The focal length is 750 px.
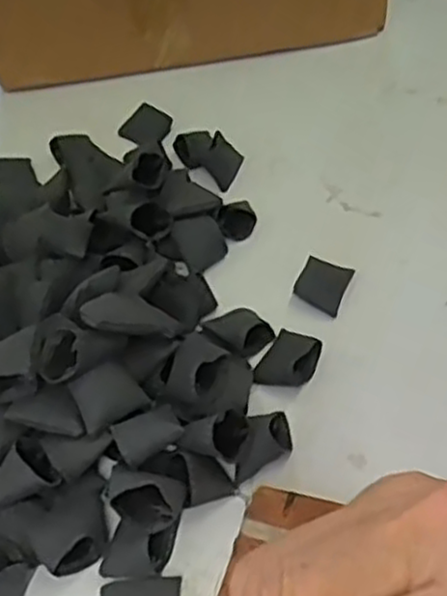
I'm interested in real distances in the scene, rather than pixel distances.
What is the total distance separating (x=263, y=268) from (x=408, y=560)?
1.362ft

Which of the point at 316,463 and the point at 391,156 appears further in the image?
the point at 391,156

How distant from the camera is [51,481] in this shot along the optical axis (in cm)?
43.1

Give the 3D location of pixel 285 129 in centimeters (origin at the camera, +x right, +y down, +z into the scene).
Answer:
(5.3, -14.2, 62.6)

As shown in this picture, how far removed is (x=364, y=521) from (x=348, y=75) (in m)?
0.570

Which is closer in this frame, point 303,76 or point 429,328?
point 429,328

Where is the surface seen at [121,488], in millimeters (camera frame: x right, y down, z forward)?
(-52, 100, 403)

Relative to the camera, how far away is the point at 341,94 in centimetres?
65.6

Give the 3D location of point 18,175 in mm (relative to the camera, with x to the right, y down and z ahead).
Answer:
(-167, -102, 646)

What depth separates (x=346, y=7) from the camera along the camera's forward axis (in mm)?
728

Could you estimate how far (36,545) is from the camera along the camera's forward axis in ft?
1.381

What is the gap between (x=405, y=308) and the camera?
50.9 centimetres

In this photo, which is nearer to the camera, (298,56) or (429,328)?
(429,328)

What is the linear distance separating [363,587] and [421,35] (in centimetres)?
64.5

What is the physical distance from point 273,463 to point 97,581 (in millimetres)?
115

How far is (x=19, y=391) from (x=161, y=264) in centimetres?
13.0

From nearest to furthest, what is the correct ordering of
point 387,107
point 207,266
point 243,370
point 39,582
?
point 39,582
point 243,370
point 207,266
point 387,107

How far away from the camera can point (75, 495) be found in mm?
446

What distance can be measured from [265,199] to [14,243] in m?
0.187

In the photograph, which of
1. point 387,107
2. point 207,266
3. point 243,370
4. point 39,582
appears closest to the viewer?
point 39,582

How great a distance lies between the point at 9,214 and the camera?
0.626m

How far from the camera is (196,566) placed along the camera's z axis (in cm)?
41.7

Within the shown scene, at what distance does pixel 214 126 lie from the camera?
25.23 inches
